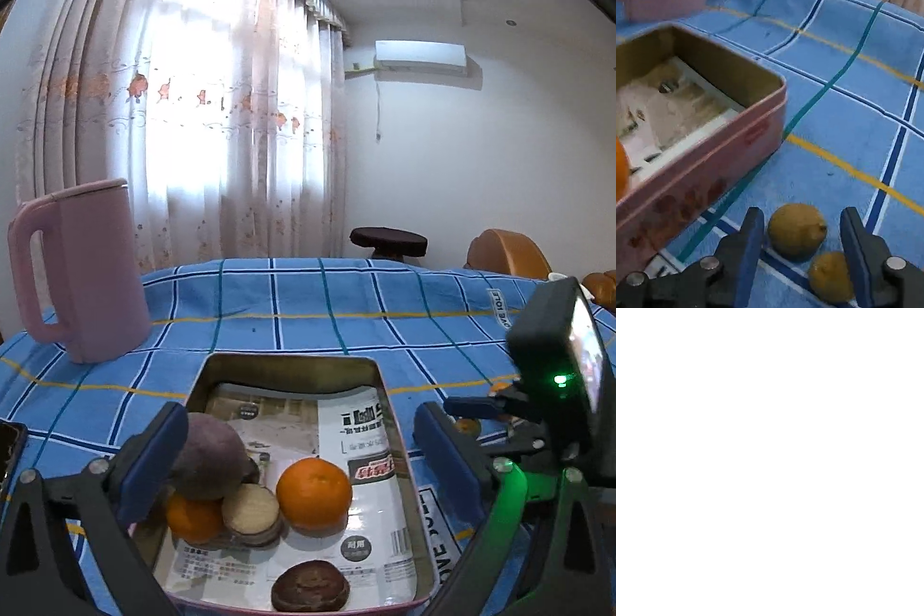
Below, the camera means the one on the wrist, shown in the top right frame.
1. open gripper how much for the brown kiwi at (797, 230)?
roughly 2.8 cm
2. What's the 3D distance the brown kiwi at (797, 230) to the pink tin tray at (698, 178)?
Around 5.2 cm.
3. I need to know which of the blue checked cloth at (921, 121) and the pink tin tray at (698, 178) is farther from the camera.
The blue checked cloth is farther.
